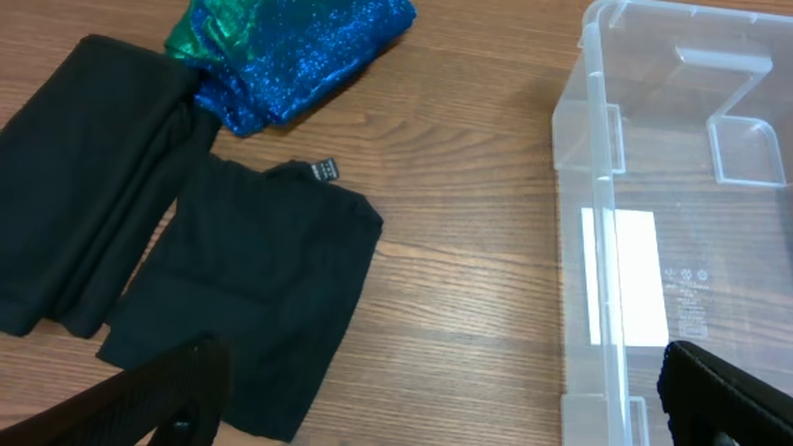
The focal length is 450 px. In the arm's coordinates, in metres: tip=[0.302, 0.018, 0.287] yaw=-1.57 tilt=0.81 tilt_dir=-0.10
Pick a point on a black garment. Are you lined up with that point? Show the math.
Black garment: pixel (251, 277)
Spot straight below the gripper: (402, 357)
Offset right in the picture ≈ -0.126 m
Offset up in the picture ≈ 0.059 m
Picture right, in the arm's axes = (cos(yaw), sin(yaw)) = (cos(-1.57), sin(-1.57)) = (0.001, -1.000)
Picture up, in the arm's axes = (-sin(yaw), cos(yaw)) = (1.000, 0.001)
Move = offset right × picture right + offset up × picture up = -0.126 × (0.001, -1.000) + 0.059 × (1.000, 0.001) = (0.059, 0.126) m
Goal = tip + move = (0.302, 0.018) + (0.059, 0.126) = (0.361, 0.144) m
Length of the move = √(0.059² + 0.126²) = 0.139 m
Lined up (within 0.02 m)? 0.139 ≥ 0.02, so no
